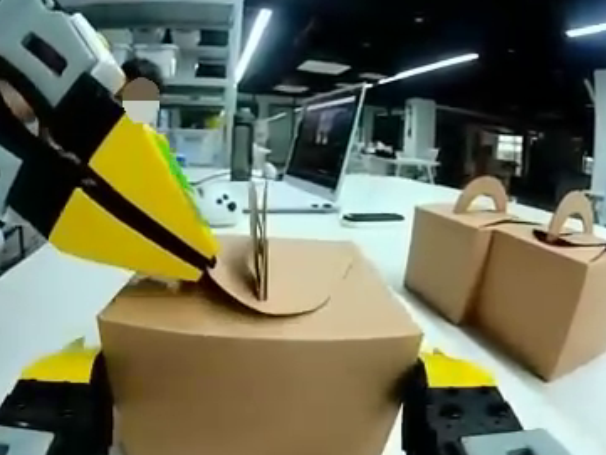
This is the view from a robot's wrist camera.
Is the spot at (355,398) in front of the spot at (321,217), as seen from the camera? (yes/no)

Yes.

Is the spot at (385,306) or is the spot at (422,27) the farther one from the camera?

The spot at (422,27).

Length of the straight line joining the spot at (422,27) and the spot at (321,217) (cm)?

Approx. 452.2 centimeters.

Between the spot at (355,398) and the spot at (306,319), what's the distance (cm)?

Approx. 3.1 centimeters.

I'd like the distance from the camera to the spot at (470,39). Give it in cm.

Approx. 402.4 centimeters.

From where this photo was taken, how far away is the spot at (56,239) (cm)?

Approx. 8.9 centimeters.

What's the distance from my viewpoint to the spot at (306,319) (cm)?

Approx. 10.3 centimeters.

Next, the distance between the spot at (56,239) and the spot at (470,39). Give it in cm.

Approx. 528.6 centimeters.

